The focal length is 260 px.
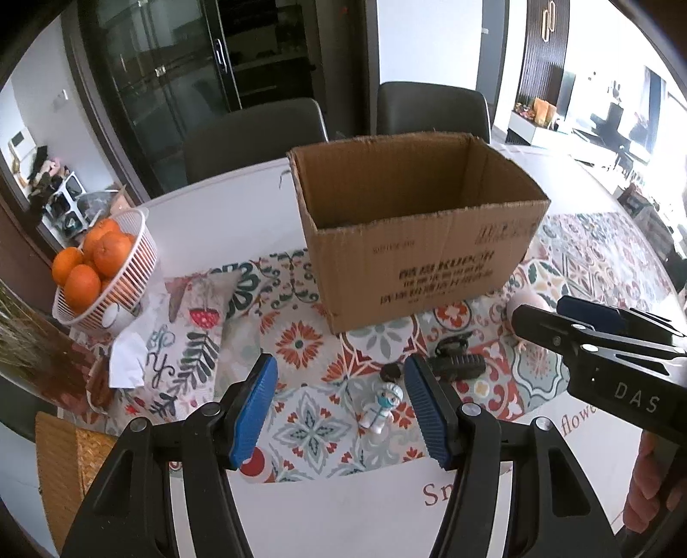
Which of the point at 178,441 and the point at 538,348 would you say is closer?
the point at 178,441

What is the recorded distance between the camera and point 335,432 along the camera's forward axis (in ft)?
0.779

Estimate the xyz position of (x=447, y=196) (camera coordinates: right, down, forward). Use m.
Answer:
(0.152, -0.136, 0.336)

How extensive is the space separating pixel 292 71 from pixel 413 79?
2001 millimetres

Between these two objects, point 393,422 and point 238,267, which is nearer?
point 393,422

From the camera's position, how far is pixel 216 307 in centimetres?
28.8

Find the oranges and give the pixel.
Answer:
[97,262]

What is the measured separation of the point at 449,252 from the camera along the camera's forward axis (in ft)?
0.685

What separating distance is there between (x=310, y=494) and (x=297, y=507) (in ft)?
0.069

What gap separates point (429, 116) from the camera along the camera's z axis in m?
0.637

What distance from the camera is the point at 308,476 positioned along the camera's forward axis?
0.699ft

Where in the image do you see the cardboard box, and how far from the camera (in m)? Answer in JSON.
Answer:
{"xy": [412, 232], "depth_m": 0.180}

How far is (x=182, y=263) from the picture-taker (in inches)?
14.99

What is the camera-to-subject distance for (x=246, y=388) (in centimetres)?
8.9

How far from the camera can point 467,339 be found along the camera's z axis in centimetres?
27.9

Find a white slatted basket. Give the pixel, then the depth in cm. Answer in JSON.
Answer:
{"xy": [138, 266], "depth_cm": 32.5}

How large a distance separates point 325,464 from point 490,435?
212 millimetres

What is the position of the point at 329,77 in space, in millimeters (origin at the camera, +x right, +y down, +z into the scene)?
(-64, -1211, 1131)

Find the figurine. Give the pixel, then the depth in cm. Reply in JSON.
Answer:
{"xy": [380, 406], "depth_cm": 23.2}

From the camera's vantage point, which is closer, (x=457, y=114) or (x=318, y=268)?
(x=318, y=268)

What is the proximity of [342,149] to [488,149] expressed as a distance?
7.02 inches
